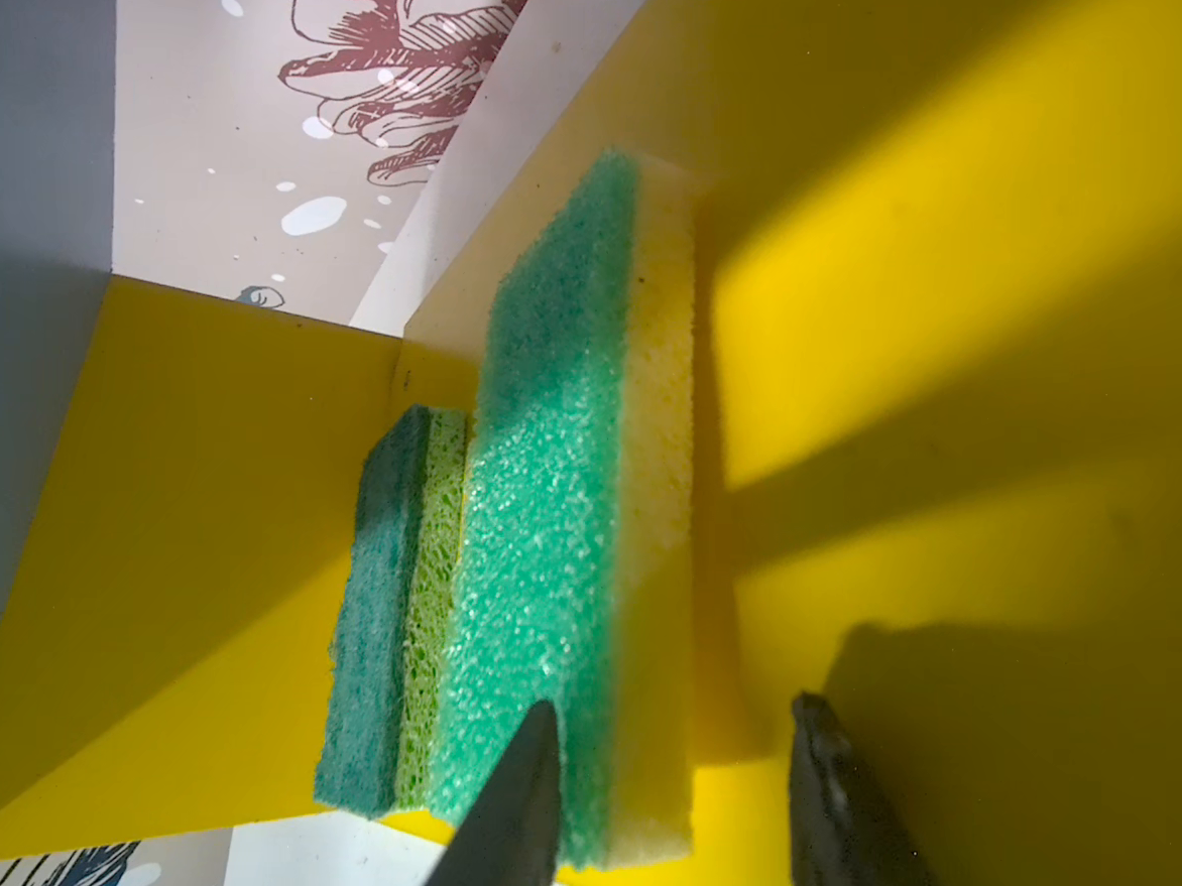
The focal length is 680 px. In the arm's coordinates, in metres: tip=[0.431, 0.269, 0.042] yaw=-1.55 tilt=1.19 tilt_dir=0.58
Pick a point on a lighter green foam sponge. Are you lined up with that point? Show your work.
Lighter green foam sponge: at (389, 641)
Going straight down, the gripper lands at: (772, 730)
Gap right in the image ~ -0.148 m
Gap up in the image ~ 0.017 m
Image right, in the arm's axes = (cos(yaw), sin(yaw)) = (cos(-1.55), sin(-1.55)) = (0.021, -1.000)
Image up, in the arm's axes = (-sin(yaw), cos(yaw)) = (1.000, 0.021)
Move = gap right * image right + gap up * image up = -0.148 * (0.021, -1.000) + 0.017 * (1.000, 0.021) = (0.014, 0.148) m
New position = tip + move = (0.431, 0.269) + (0.014, 0.148) = (0.445, 0.417) m
Distance to move = sqrt(0.014**2 + 0.148**2) = 0.149 m
Lined up (within 0.02 m)? 0.149 >= 0.02, so no
